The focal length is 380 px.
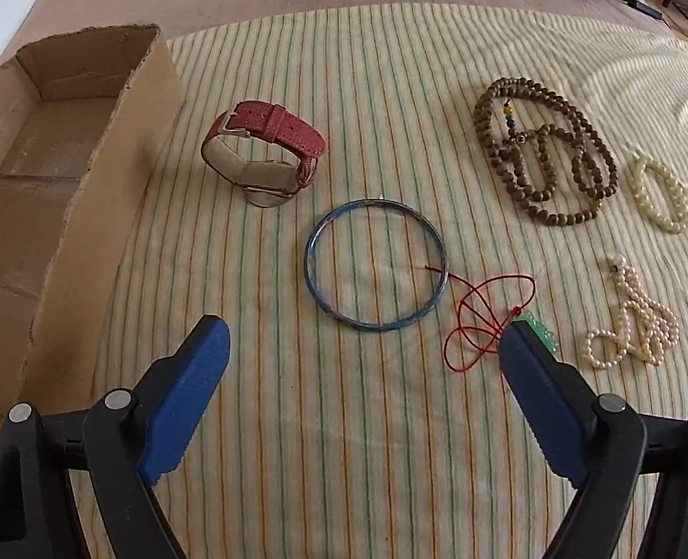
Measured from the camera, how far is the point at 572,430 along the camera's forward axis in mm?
67

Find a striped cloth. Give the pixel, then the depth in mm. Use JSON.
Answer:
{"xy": [359, 448], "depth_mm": 160}

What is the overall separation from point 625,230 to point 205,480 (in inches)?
10.91

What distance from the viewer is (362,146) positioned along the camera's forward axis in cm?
21.4

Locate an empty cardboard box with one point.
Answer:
(13,212)

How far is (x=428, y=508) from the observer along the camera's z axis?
14.9 centimetres

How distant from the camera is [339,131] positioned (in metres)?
0.219

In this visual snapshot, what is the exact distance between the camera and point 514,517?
0.471 feet

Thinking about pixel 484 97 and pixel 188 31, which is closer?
pixel 484 97

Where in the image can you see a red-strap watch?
(263,151)

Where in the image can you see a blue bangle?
(377, 265)

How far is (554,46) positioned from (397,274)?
0.887 ft

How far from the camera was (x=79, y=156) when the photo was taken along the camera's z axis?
0.206 meters

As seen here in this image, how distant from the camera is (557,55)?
0.251 metres

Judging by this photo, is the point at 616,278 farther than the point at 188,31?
No

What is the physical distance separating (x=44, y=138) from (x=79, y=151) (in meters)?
0.052

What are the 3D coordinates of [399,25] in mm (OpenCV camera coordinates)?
(45, -208, 261)

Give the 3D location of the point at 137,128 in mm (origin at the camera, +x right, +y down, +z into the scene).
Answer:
(-114, -77, 173)

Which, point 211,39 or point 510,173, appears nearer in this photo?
point 510,173

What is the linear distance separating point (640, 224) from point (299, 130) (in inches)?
8.83

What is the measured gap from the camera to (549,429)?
0.077 metres
